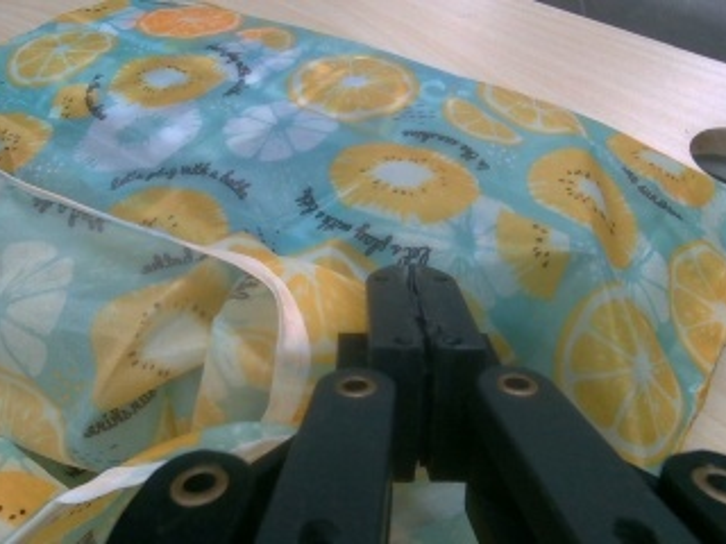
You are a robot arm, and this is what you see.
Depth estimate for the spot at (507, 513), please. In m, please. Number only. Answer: 0.063
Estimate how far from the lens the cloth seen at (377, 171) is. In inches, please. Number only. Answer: 6.5
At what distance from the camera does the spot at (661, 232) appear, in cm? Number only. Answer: 17.4
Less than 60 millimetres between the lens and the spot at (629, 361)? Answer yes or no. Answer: no
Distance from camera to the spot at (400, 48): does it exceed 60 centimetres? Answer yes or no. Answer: no
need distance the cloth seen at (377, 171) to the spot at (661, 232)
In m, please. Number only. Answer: 0.103
